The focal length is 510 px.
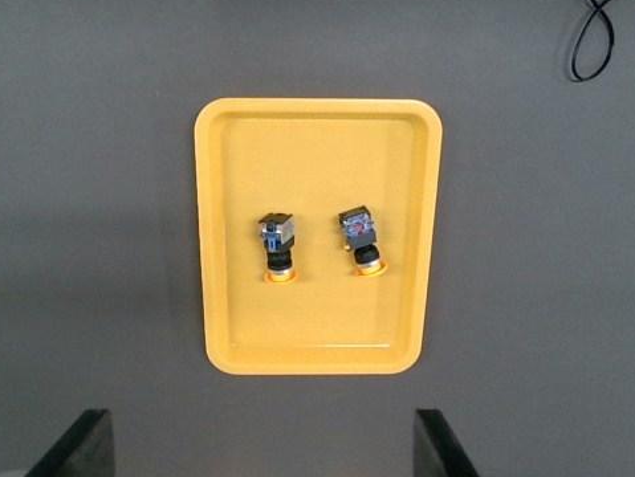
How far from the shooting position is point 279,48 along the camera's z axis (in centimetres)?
54.9

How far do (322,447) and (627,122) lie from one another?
55.3 cm

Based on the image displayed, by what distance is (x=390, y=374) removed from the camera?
67.7 centimetres

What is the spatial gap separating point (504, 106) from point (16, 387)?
0.70 meters

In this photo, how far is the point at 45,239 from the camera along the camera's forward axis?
594 mm

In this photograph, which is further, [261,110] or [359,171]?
[359,171]

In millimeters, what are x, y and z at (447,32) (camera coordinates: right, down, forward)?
(137, -219, 556)

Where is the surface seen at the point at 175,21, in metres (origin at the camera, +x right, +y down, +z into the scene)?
(-0.150, -0.228, 0.533)

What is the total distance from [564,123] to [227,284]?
1.414ft

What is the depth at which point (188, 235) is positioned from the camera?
0.60m

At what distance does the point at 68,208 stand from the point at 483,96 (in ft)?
1.61

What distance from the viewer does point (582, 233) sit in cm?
63.5

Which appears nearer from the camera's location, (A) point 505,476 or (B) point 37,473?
(B) point 37,473

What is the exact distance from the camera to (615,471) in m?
0.75

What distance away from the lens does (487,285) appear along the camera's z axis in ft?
2.13

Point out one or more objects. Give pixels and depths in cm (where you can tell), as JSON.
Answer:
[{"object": "yellow tray", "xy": [317, 354], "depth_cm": 65.3}, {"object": "cable", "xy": [601, 5]}]

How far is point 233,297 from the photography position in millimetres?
630

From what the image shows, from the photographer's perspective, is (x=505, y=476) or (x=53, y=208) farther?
(x=505, y=476)
